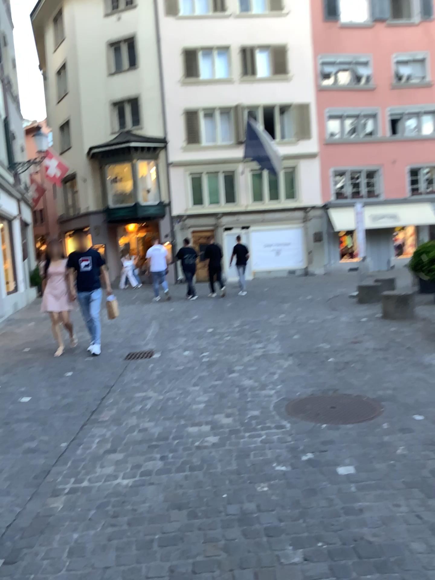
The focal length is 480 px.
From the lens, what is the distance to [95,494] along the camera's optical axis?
2.64 meters

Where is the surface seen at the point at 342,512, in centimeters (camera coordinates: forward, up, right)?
(224, -106, 58)

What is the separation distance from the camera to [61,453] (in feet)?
10.6

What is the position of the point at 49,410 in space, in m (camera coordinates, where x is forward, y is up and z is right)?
(4.14, -1.09, -1.44)

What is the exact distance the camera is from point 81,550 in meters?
2.14

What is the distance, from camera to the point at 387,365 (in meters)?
4.61

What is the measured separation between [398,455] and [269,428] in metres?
0.89

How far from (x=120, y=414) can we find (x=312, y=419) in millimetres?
1558

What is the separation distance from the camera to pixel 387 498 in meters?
2.33

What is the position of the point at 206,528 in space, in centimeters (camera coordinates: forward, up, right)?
(222, -113, -5)

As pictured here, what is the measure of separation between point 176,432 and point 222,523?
1.22 meters

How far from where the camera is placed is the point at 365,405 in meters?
3.63

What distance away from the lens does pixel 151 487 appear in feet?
8.70

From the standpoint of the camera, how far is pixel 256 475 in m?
2.66

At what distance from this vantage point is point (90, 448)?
10.7 ft
